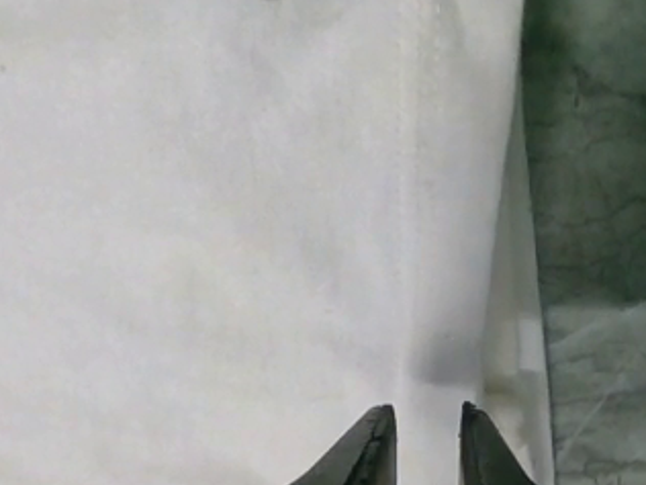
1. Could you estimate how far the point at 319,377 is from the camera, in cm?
Depth: 17.2 cm.
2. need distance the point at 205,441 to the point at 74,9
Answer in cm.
That's roughly 9.9 cm.
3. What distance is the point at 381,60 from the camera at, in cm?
Approximately 13.2 cm.
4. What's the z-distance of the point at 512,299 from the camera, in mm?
Approximately 167 mm.
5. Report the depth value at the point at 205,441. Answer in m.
0.192 m, roughly.
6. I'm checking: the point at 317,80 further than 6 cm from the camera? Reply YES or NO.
YES
